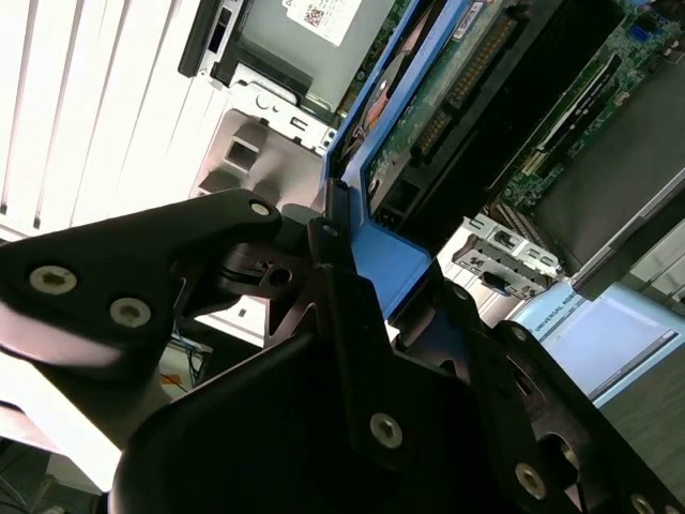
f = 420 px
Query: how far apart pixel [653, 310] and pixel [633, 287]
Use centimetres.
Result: 3.5 centimetres
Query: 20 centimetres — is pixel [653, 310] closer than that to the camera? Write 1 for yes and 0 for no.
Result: 0
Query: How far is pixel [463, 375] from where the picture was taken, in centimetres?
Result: 9.3 centimetres
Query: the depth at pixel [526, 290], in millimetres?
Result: 391 millimetres
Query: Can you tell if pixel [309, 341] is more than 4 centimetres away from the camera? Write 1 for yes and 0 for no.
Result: 1
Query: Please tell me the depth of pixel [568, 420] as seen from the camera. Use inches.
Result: 3.9 inches
